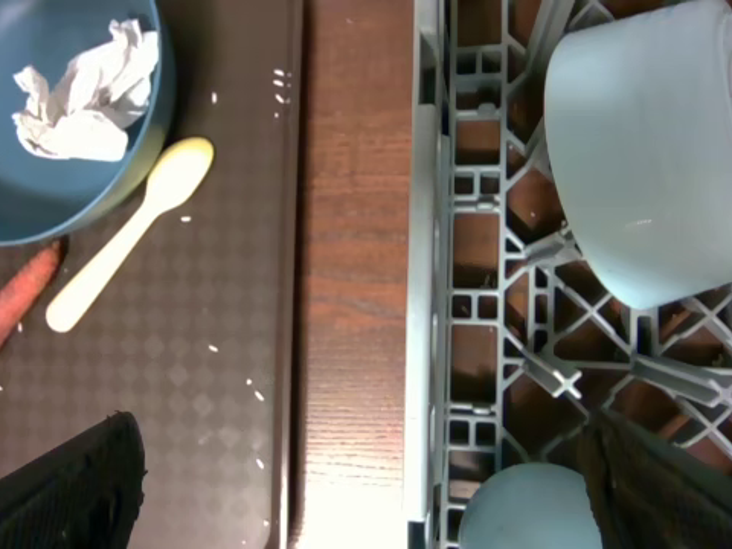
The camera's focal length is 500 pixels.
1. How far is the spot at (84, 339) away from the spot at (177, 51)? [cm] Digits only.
20.0
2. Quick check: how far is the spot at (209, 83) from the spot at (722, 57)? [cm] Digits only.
26.9
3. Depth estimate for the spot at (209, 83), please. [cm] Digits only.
31.3
